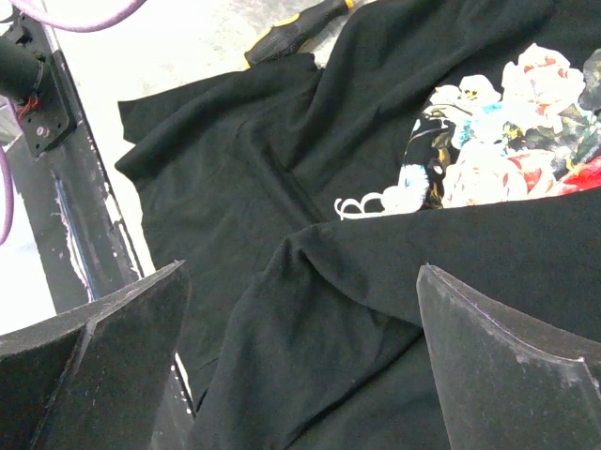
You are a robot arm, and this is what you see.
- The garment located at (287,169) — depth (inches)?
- Around 13.3 inches
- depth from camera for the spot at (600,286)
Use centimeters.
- Around 22.2 centimeters
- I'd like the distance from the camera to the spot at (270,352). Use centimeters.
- Around 22.6 centimeters
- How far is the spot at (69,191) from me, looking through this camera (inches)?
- Around 18.1 inches
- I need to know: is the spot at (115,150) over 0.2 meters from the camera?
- Yes
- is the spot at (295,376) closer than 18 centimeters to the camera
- No
